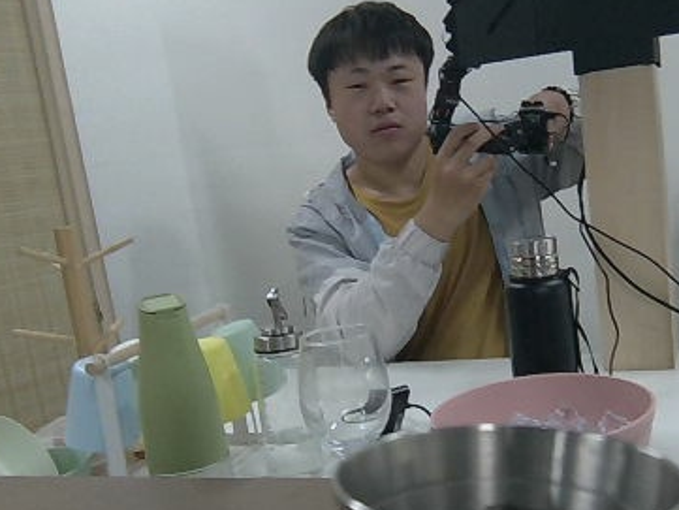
Query: The pink bowl at 546,407 and the spot at pixel 230,14: distance?
Result: 2.14 metres
Query: How far into the scene is the pink bowl at 546,407, counting from the camera?
Result: 0.83 metres
Query: How far off is the spot at pixel 350,15 from the spot at pixel 614,320?
Result: 0.62 metres
Query: I'd like the distance from the camera to the spot at pixel 126,6.
Result: 2.83 metres
Query: what is distance of the spot at pixel 46,492 to the camera
Result: 0.72 metres
Query: Tell me if the spot at pixel 614,320 is beyond 2 metres from the camera. Yes or no?
Result: no
